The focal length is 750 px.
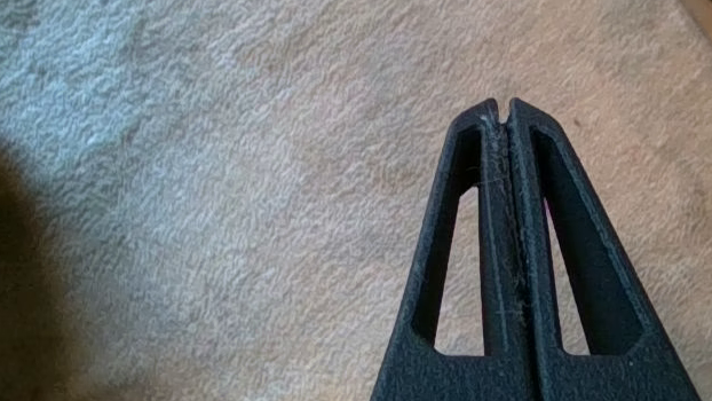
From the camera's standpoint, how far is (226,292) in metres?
0.677

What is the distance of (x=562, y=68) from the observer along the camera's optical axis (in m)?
0.660

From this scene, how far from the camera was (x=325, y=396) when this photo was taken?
663 mm

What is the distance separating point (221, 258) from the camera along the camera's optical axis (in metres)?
0.679

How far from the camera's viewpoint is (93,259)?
69.2cm

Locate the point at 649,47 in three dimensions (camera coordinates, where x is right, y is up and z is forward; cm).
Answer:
(26.8, 13.9, 65.4)

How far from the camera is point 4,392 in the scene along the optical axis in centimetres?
69.3

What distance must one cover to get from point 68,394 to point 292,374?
0.640 feet

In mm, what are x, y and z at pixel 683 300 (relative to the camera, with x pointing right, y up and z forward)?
(290, -89, 638)

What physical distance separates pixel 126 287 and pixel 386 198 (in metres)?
0.240

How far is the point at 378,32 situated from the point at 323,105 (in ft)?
0.273

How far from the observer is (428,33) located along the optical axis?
0.673 metres

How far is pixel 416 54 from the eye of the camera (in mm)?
673

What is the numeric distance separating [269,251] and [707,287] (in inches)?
15.29

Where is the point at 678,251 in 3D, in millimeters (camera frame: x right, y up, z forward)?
(286, -46, 641)

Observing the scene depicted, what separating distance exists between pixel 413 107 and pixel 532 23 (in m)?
0.133

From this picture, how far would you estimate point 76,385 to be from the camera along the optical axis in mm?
687

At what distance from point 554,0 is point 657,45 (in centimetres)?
10.3
